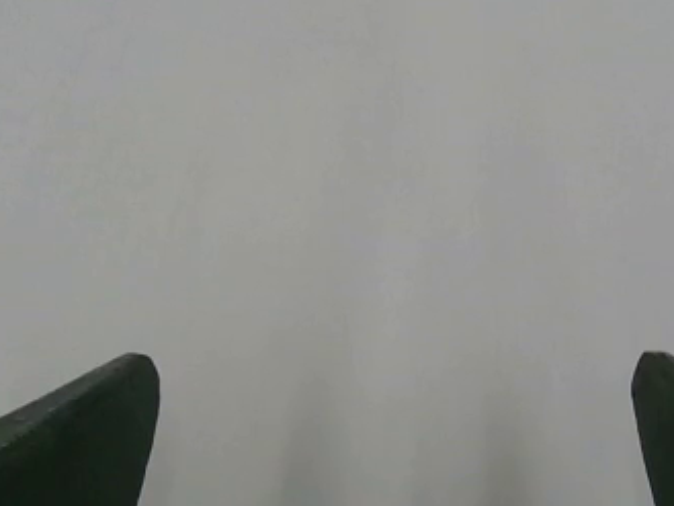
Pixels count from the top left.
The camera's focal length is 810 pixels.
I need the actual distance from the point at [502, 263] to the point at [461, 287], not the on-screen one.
0.7 inches
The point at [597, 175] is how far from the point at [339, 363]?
4.5 inches
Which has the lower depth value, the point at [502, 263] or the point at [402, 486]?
The point at [402, 486]
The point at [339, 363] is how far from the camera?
9.5 inches
